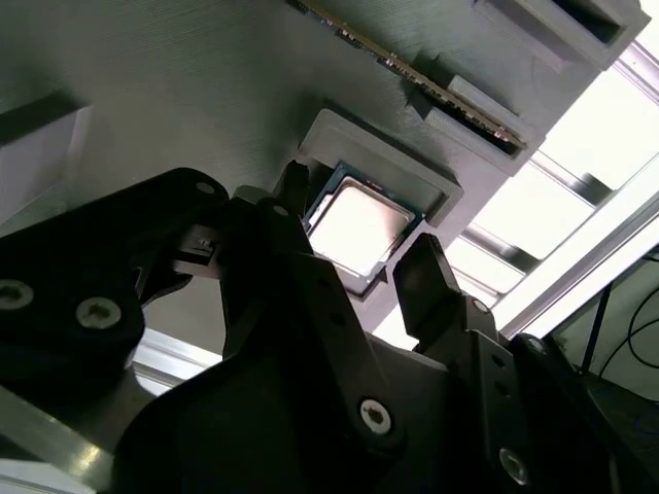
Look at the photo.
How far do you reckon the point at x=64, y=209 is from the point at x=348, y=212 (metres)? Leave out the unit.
0.11
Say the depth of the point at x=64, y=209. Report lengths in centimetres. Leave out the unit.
16
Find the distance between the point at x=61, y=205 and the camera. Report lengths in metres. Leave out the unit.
0.16
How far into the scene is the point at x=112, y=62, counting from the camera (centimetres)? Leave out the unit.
13
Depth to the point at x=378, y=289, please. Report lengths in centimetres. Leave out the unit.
17
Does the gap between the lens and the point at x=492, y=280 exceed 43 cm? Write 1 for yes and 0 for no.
0
